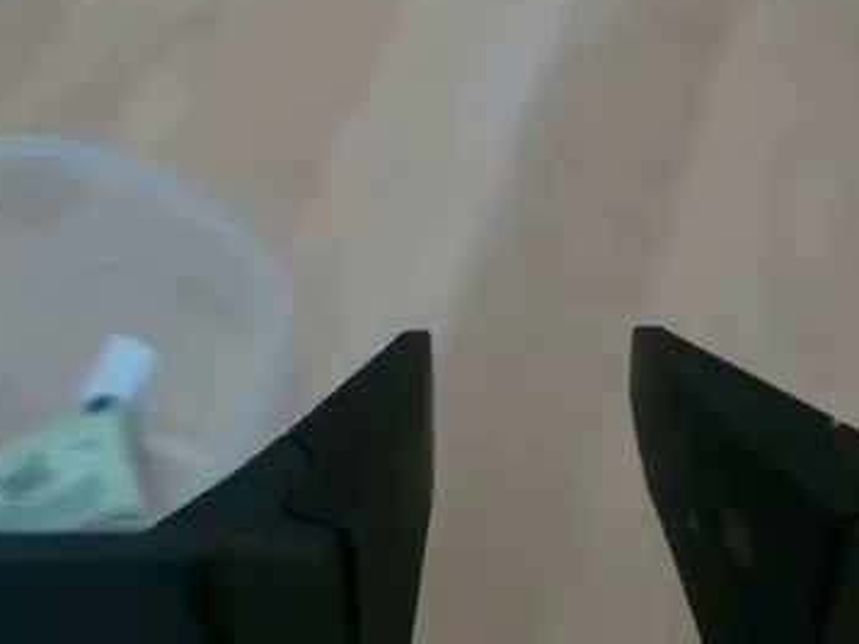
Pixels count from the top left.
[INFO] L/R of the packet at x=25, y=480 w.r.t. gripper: left
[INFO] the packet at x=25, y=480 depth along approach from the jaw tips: 6 cm
